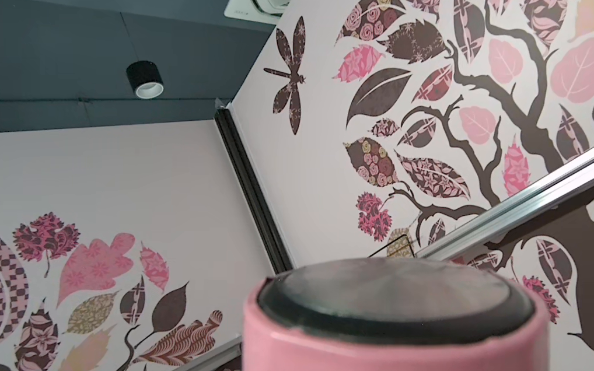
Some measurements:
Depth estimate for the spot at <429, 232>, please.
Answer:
roughly 600 mm
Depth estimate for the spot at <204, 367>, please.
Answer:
roughly 769 mm
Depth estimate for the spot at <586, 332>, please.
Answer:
roughly 426 mm
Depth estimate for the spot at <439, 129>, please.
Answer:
roughly 569 mm
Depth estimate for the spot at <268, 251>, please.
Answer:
roughly 909 mm
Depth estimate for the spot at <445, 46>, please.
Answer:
roughly 545 mm
